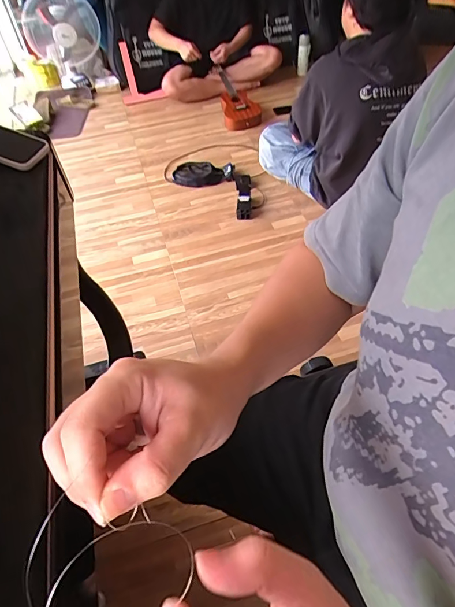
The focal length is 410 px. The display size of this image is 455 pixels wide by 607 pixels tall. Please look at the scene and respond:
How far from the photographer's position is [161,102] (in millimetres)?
2234

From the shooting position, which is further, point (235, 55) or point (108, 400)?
point (235, 55)

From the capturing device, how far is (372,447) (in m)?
0.313

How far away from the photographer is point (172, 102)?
86.80 inches

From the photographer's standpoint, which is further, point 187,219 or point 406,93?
point 187,219

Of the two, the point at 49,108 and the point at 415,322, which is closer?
the point at 415,322

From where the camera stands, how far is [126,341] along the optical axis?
1202 mm

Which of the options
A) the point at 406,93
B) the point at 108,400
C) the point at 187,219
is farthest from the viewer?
the point at 187,219

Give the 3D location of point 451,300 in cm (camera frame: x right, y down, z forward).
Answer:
(11.6, -0.2, 21.0)

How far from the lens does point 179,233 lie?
1.686 metres

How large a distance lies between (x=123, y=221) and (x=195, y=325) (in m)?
0.639

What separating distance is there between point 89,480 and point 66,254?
163.5 cm

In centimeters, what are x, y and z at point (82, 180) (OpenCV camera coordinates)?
(-68.0, -57.7, 190.1)

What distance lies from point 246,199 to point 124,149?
2.480ft

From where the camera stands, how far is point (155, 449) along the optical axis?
0.192 meters

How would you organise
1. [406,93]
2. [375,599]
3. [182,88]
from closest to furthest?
1. [375,599]
2. [406,93]
3. [182,88]

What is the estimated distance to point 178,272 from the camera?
1.548 m

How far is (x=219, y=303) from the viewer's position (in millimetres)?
1443

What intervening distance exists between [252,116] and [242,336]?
6.944 ft

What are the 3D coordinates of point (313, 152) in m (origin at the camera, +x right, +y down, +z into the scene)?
(0.361, -0.631, 1.697)

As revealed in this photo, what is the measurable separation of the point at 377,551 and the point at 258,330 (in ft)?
0.643

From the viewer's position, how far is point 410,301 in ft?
0.774

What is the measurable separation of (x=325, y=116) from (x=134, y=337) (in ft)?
3.445
